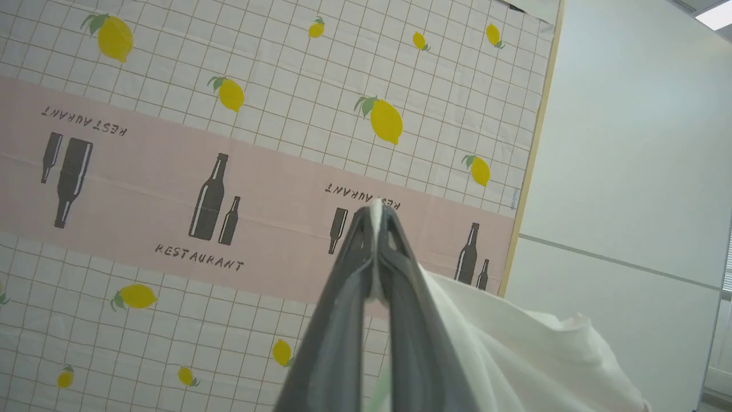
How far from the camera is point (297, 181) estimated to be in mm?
632

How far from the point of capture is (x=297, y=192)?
24.81 inches

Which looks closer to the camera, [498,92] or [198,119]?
[198,119]

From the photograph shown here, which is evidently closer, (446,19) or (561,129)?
(446,19)

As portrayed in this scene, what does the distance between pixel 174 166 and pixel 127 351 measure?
1.311 feet

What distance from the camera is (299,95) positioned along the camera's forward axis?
64.9cm

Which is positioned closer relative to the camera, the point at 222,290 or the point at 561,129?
the point at 222,290

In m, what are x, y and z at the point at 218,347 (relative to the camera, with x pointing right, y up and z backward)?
(-0.309, -0.322, -0.583)

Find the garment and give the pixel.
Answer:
(515, 355)

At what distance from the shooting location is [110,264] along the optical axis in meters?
0.56

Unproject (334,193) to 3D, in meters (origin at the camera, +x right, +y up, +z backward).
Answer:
(-0.067, 0.007, -0.644)

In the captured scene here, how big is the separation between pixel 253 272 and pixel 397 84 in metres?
0.56

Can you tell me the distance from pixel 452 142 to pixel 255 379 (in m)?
0.71

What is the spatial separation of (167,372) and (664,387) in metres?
1.53

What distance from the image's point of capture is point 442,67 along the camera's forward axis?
0.72 m

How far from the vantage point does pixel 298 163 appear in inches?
25.07

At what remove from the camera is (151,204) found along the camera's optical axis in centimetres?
58.2

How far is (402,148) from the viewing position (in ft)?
2.27
